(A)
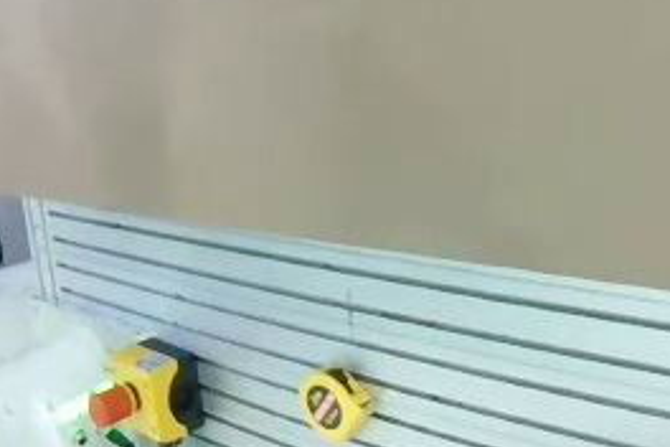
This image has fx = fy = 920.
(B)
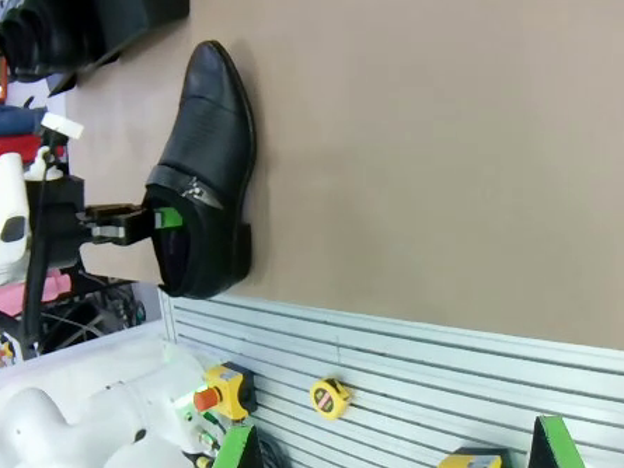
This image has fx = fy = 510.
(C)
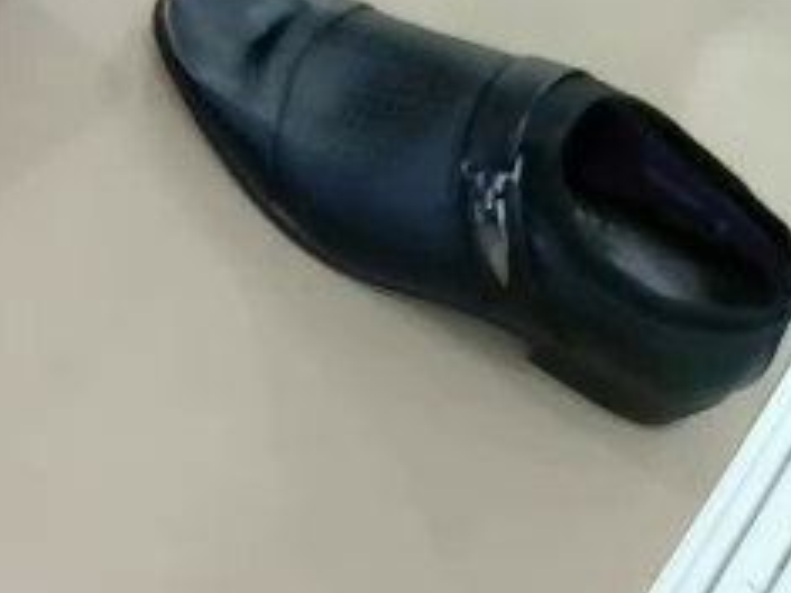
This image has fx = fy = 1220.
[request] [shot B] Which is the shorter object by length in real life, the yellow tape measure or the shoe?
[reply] the yellow tape measure
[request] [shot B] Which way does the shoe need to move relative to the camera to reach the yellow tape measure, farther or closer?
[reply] farther
